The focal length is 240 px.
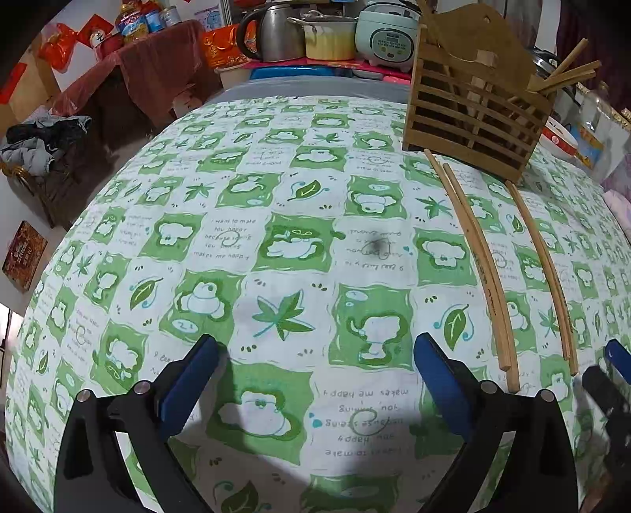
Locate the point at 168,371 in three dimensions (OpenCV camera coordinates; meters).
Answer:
(-0.056, 0.039, 0.074)

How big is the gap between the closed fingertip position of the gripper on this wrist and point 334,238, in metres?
0.056

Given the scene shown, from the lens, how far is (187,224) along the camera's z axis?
0.508 ft

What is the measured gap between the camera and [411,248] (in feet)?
0.465

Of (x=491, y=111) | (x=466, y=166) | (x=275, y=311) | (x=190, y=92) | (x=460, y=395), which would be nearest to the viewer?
(x=460, y=395)

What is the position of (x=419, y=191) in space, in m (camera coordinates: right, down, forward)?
(0.081, -0.061, 0.173)

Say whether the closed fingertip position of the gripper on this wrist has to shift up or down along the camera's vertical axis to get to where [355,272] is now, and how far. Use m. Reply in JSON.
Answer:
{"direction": "up", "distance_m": 0.033}

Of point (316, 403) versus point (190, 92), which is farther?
point (190, 92)

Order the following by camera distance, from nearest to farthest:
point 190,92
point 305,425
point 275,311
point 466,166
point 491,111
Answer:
point 305,425 → point 275,311 → point 491,111 → point 466,166 → point 190,92

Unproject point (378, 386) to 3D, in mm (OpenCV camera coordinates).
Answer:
(28, 54, 100)

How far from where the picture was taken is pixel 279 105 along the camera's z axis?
289 millimetres

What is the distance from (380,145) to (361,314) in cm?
17.9

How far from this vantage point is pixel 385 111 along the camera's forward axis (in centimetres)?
26.7

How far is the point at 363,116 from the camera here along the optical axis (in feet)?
0.836

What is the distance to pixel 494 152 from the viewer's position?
0.592 ft

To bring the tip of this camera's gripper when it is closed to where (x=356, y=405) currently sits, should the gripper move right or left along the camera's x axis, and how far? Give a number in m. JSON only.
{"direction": "right", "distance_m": 0.018}

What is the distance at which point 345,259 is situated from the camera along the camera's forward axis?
13.6cm

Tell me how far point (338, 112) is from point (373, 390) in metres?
0.301

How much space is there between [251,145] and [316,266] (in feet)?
0.518

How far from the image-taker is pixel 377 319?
118mm

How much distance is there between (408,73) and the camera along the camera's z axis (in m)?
0.481

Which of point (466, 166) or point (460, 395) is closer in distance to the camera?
point (460, 395)

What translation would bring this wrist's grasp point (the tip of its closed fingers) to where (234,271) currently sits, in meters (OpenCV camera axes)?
(-0.047, -0.033, 0.002)

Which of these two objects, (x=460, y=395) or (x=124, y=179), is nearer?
(x=460, y=395)

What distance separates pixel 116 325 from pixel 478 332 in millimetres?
217

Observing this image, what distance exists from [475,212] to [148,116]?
5.244 ft

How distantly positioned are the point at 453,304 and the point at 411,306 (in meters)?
0.028
